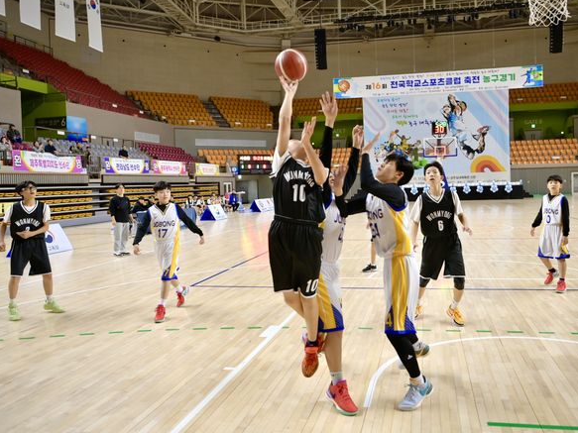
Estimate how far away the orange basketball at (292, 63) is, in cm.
322.9
